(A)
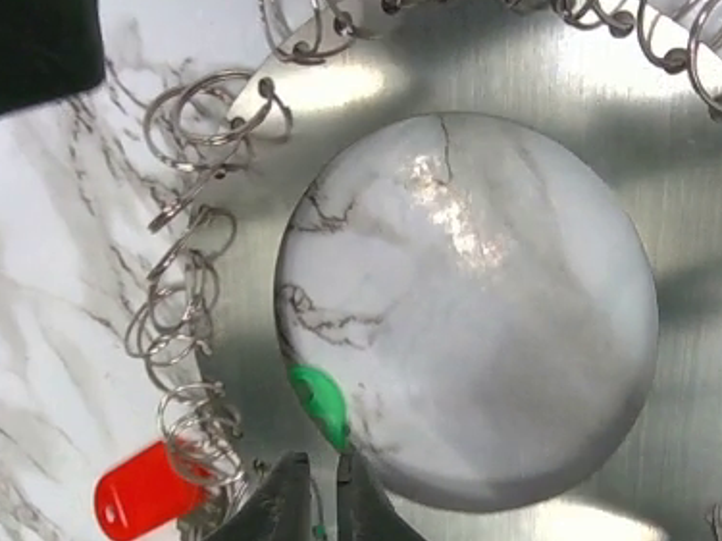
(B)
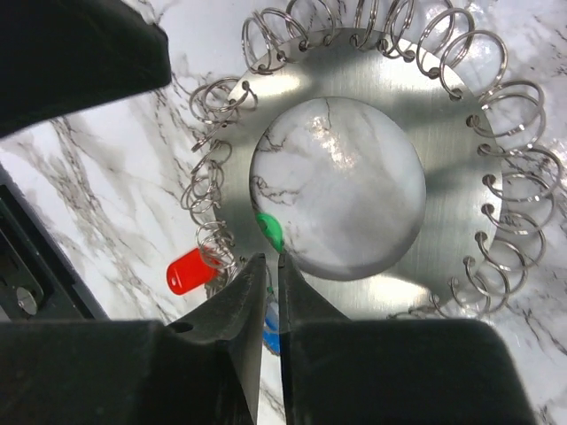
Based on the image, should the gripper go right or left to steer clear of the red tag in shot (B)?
right

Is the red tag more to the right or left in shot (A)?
left

